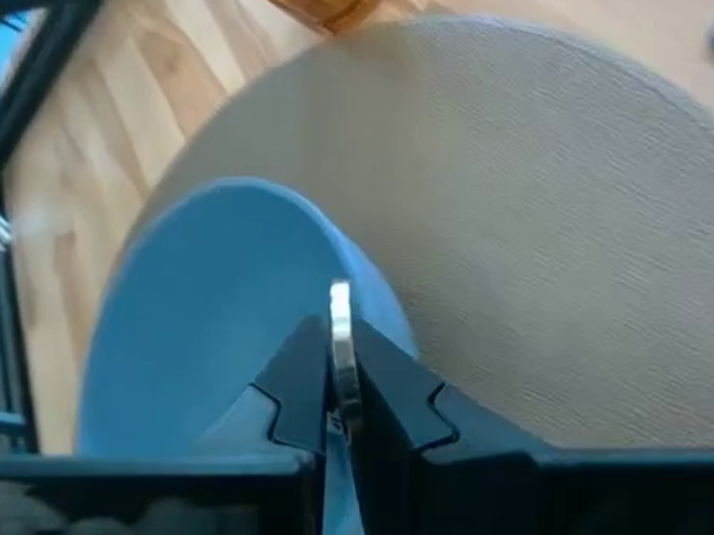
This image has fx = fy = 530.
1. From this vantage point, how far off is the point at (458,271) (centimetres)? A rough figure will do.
Approximately 21 centimetres.
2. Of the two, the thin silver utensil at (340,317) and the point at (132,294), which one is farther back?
The point at (132,294).
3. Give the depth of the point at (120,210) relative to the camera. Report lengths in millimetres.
Approximately 373 millimetres.
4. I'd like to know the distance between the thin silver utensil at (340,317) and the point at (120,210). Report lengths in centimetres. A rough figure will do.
Approximately 32 centimetres.
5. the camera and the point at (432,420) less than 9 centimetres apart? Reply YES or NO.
YES.
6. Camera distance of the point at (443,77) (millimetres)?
Approximately 236 millimetres.
